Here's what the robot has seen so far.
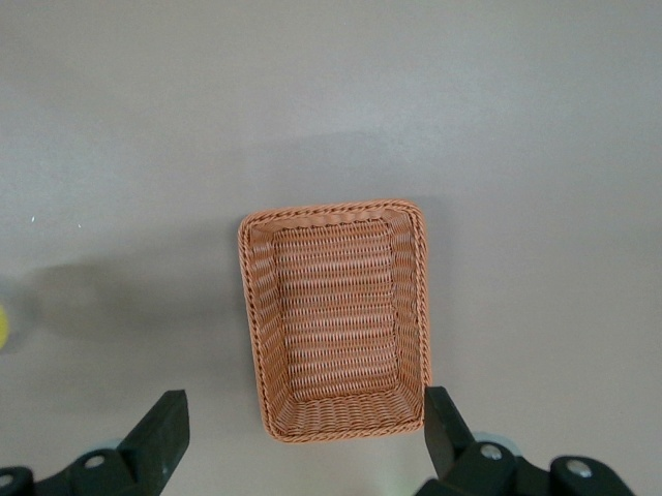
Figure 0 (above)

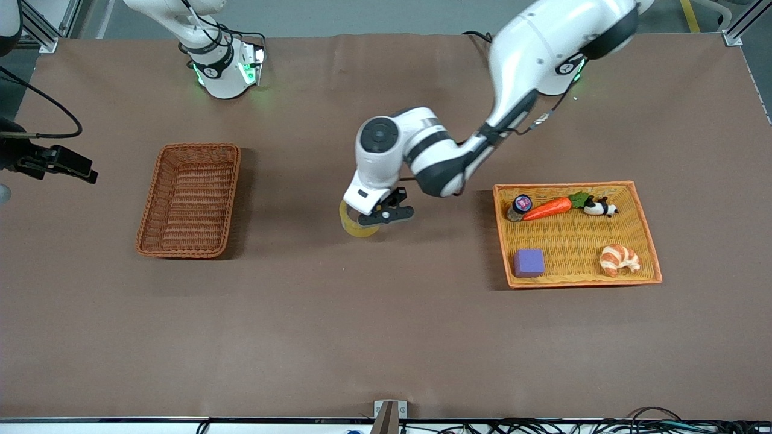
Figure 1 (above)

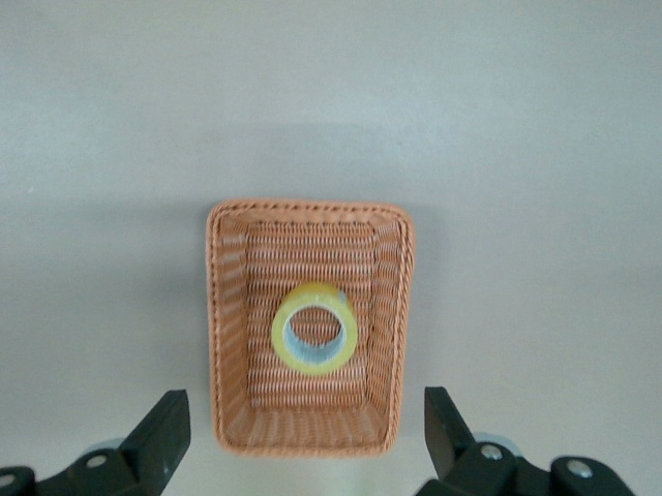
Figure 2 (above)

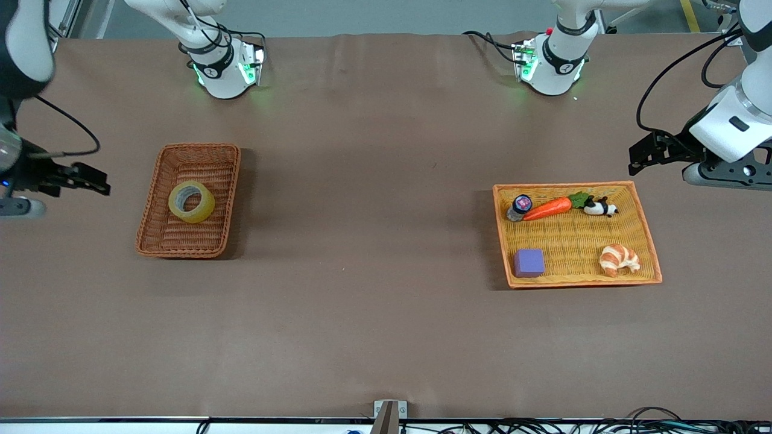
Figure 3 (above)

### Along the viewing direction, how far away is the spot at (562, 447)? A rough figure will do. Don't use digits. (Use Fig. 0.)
Sixty-five centimetres.

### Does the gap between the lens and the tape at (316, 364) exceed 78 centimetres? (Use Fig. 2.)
No.

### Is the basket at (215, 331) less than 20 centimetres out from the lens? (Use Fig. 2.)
No.

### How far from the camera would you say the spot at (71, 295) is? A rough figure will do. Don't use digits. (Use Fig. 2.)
Fifty-three centimetres.

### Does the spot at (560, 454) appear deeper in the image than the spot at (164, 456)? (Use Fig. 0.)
Yes.

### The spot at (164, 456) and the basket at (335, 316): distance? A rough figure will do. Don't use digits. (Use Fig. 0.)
Forty-seven centimetres.

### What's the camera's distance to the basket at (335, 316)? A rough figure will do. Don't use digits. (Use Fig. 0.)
Fifty-nine centimetres.

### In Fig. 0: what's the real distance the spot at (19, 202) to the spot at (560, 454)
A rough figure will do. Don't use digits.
Ninety-one centimetres.

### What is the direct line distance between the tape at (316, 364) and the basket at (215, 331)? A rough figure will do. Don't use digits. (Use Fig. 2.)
Thirteen centimetres.

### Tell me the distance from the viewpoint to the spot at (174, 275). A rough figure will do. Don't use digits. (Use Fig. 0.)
Fifty-eight centimetres.

